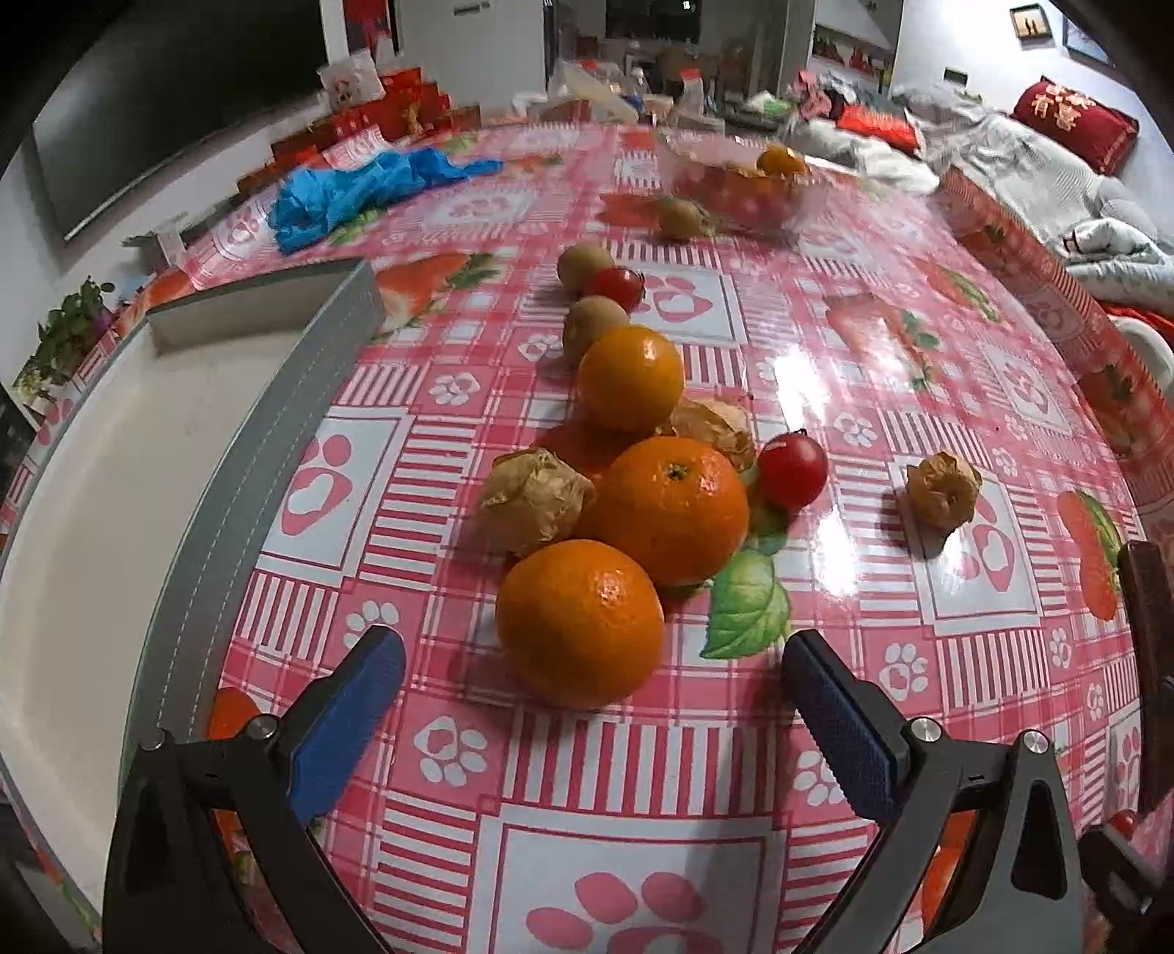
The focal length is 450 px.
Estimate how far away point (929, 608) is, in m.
0.116
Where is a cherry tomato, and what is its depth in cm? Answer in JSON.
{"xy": [792, 461], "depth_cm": 12.5}
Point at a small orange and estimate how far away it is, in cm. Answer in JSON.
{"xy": [580, 617], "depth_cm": 8.6}
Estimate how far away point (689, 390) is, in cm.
16.5
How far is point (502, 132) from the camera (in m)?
0.430
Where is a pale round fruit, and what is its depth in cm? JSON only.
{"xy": [580, 260], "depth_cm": 18.4}
